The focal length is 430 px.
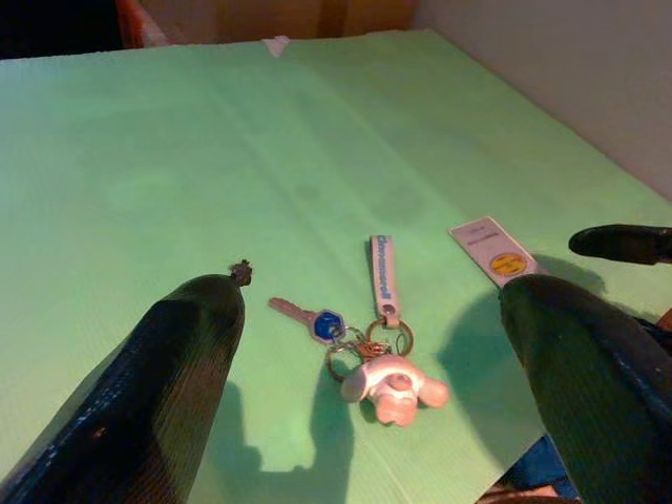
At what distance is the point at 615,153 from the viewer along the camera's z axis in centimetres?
50.3

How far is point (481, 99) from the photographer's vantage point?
52.5 centimetres

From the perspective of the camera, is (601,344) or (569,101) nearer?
(601,344)

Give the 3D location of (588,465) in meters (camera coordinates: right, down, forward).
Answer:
(0.040, 0.034, 0.069)

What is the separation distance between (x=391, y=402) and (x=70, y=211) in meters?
0.24

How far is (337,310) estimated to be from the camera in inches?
10.86

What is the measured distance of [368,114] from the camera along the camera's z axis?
437 mm

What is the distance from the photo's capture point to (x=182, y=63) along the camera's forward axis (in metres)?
0.42

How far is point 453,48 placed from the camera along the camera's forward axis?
600 millimetres

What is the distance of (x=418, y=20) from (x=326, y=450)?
0.64 meters

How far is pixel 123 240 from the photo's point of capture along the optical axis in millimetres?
271

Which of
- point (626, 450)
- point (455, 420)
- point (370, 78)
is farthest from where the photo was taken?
point (370, 78)

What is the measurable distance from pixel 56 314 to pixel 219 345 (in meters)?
0.20

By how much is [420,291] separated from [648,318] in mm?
198

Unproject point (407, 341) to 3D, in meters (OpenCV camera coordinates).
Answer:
(0.043, 0.055, 0.273)

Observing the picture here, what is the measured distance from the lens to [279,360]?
0.802 feet

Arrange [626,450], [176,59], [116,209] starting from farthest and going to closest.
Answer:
1. [176,59]
2. [116,209]
3. [626,450]

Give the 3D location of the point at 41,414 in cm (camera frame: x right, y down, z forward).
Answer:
(-14.1, 7.4, 20.0)

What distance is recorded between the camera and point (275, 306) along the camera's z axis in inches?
10.48

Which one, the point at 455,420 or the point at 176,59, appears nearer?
the point at 455,420

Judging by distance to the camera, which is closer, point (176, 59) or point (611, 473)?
point (611, 473)

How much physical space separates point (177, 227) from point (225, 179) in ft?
0.20

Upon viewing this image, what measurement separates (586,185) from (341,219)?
0.30 meters
